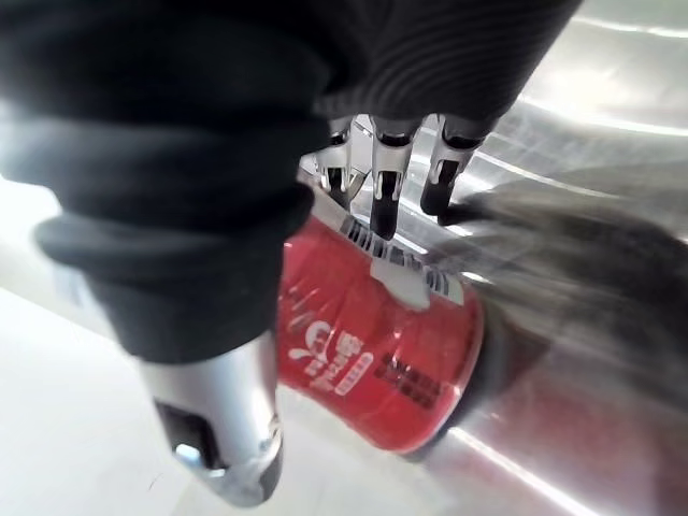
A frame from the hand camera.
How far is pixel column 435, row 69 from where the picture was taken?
6.4 centimeters

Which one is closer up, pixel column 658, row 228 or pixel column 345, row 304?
pixel column 345, row 304

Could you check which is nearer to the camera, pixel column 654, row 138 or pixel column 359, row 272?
pixel column 359, row 272

